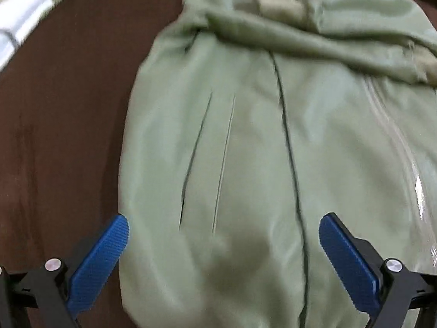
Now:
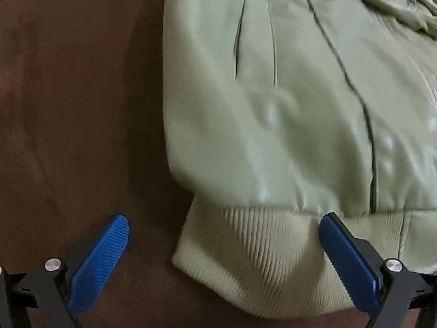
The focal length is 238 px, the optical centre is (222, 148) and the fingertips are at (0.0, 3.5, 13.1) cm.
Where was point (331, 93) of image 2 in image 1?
[269, 234]
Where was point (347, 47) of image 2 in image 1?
[315, 152]
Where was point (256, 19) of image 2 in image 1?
[211, 145]
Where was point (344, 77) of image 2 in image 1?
[294, 204]
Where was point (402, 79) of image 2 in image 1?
[375, 178]
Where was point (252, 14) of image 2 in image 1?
[208, 136]
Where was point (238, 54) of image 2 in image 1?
[186, 198]
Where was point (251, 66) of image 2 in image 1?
[194, 213]
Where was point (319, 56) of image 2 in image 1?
[271, 182]
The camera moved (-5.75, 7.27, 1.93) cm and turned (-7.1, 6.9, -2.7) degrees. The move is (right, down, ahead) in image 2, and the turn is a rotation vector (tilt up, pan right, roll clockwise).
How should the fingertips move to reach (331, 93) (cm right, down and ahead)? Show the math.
Same point in image 1: (269, 234)
Lens distortion: too large to triangulate
Depth by eye ≈ 13.6 cm
Right of the camera ≈ 6.9 cm
Down from the camera ≈ -3.4 cm
From the fingertips = (right, down, depth) - fingertips = (6.9, -3.4, 13.6) - (0.0, 3.5, 13.1) = (6.9, -6.9, 0.5) cm
Would closing now pinch that exact spot? no
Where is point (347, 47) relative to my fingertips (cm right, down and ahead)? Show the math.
Same point in image 1: (315, 152)
Lens distortion: too large to triangulate
Depth by eye ≈ 17.1 cm
Right of the camera ≈ 10.8 cm
Down from the camera ≈ -8.6 cm
From the fingertips = (right, down, depth) - fingertips = (10.8, -8.6, 17.1) - (0.0, 3.5, 13.1) = (10.8, -12.1, 4.0) cm
Would closing now pinch that exact spot? no
